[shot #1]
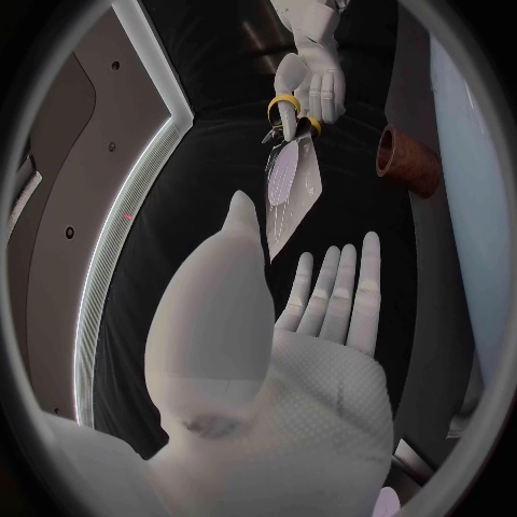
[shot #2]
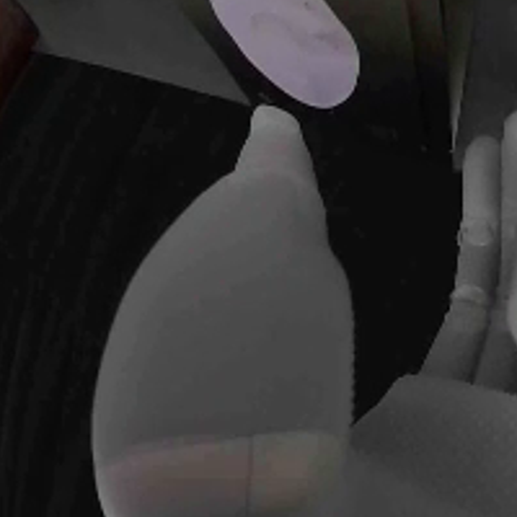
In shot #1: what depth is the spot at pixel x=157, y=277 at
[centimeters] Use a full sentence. Along the camera's viewing axis, the spot at pixel x=157, y=277 is 68.6 centimeters out.
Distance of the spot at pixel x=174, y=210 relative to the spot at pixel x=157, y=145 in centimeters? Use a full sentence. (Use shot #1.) From the spot at pixel x=157, y=145 to the spot at pixel x=174, y=210 it is 54.7 centimeters.
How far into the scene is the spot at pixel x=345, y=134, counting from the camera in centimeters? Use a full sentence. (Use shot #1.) The distance between the lens and the spot at pixel x=345, y=134 is 66.4 centimeters.
